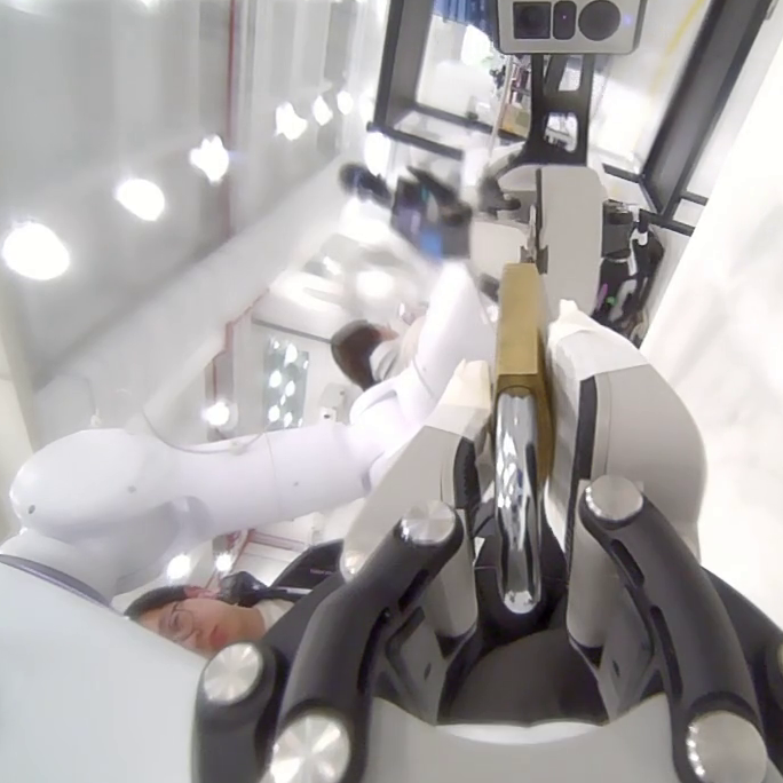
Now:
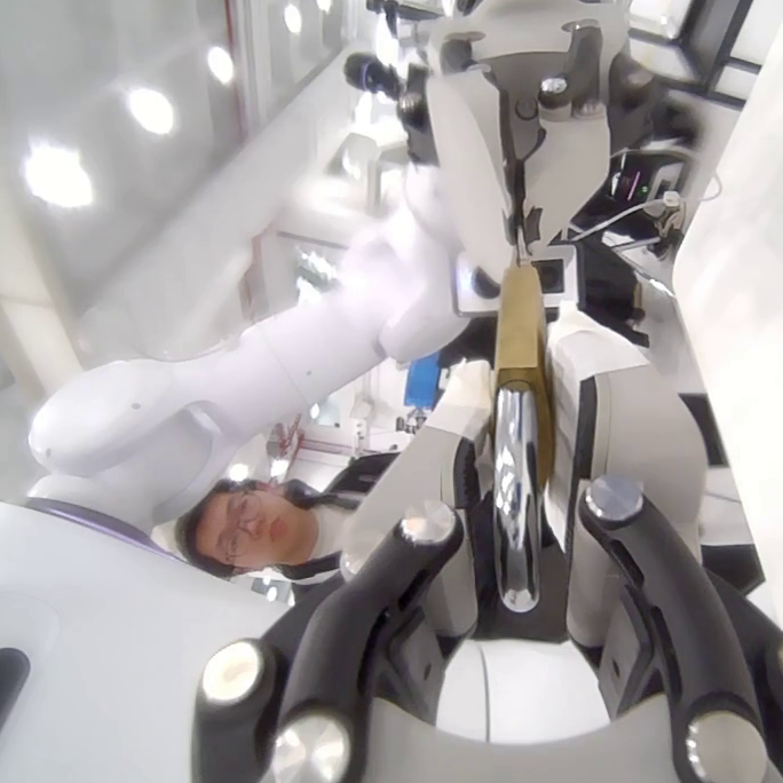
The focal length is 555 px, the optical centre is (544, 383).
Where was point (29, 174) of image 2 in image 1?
[7, 247]
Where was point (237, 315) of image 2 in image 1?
[200, 399]
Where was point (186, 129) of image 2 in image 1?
[173, 218]
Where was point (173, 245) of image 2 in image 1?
[143, 326]
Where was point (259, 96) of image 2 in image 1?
[249, 194]
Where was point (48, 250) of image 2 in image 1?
[15, 322]
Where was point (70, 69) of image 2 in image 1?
[67, 153]
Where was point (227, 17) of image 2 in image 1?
[227, 120]
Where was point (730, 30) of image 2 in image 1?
[685, 171]
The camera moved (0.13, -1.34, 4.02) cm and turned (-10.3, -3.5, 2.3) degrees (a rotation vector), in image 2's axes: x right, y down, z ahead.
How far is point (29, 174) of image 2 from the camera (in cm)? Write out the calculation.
Same point in image 1: (7, 247)
Lens distortion: too large to triangulate
Depth: about 344.4 cm
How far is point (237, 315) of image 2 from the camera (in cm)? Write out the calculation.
Same point in image 1: (200, 399)
Lens distortion: small
With the camera's turn undone = (200, 399) rotated by (10.3, 3.5, -2.3) degrees = (242, 313)
Shift in x = 242 - 237 = 5 px, too small to triangulate
Depth: about 514.9 cm
